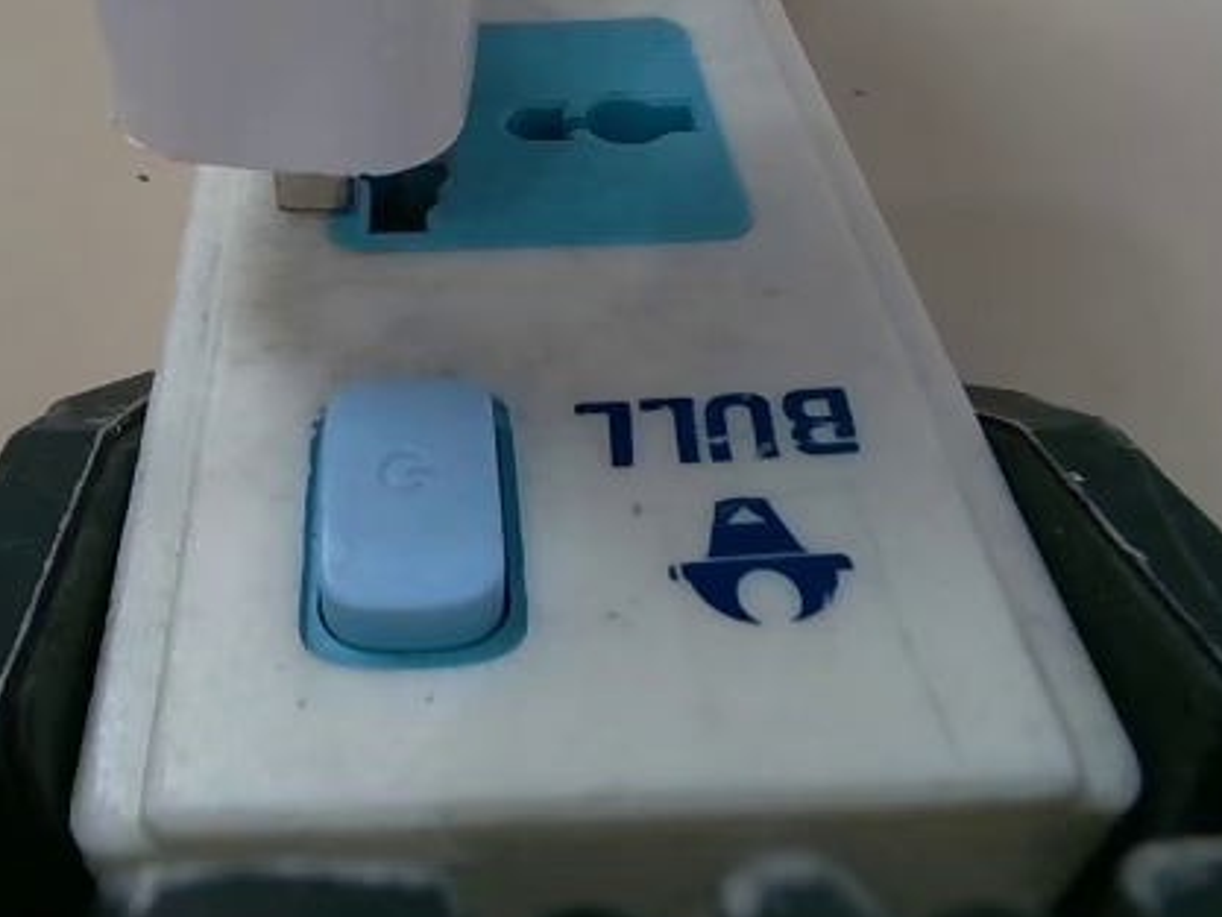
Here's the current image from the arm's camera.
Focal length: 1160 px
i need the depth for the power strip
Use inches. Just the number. 3.0
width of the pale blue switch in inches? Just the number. 0.4
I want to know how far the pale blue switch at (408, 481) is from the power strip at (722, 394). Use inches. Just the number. 0.9
